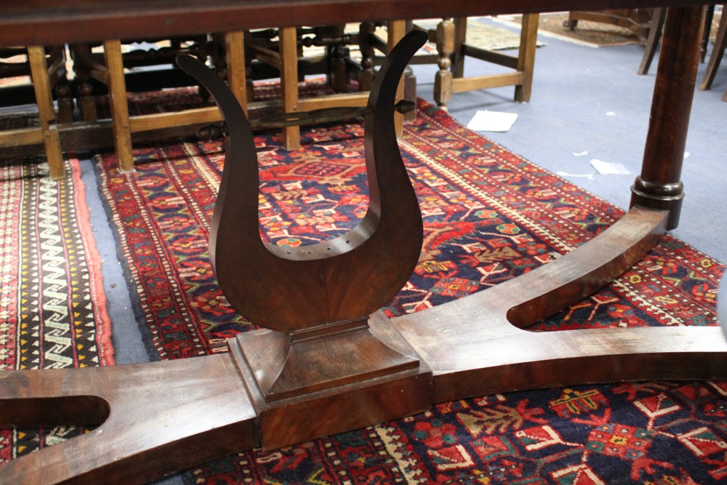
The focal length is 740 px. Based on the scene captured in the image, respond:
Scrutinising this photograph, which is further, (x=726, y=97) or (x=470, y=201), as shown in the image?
(x=726, y=97)

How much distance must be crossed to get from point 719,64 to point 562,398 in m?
2.91

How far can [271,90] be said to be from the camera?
145 inches

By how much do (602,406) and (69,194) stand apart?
1.75 m

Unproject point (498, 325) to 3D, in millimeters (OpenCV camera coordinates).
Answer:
(256, 157, 1408)

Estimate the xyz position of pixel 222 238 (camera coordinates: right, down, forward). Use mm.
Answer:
(-214, -7, 1128)

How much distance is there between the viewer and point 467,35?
5004 mm

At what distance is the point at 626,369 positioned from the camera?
1.37 metres

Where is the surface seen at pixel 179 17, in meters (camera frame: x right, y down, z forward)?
(-0.16, -0.19, 0.64)

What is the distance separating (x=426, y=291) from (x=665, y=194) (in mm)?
721

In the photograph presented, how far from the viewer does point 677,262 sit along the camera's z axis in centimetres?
186

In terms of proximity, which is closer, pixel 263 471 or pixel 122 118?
pixel 263 471

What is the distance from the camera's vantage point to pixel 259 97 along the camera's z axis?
353 centimetres

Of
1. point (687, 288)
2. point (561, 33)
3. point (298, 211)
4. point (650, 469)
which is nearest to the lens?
point (650, 469)

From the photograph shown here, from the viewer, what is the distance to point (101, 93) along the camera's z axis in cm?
333

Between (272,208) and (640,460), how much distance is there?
135cm

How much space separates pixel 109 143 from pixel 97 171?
0.63 ft

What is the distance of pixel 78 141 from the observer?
2691 mm

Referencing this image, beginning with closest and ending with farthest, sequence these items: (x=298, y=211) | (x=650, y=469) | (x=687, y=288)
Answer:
1. (x=650, y=469)
2. (x=687, y=288)
3. (x=298, y=211)

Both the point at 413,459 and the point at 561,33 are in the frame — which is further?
the point at 561,33

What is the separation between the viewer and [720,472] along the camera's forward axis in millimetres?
1146

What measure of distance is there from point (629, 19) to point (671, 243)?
348cm

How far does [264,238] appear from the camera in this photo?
199 cm
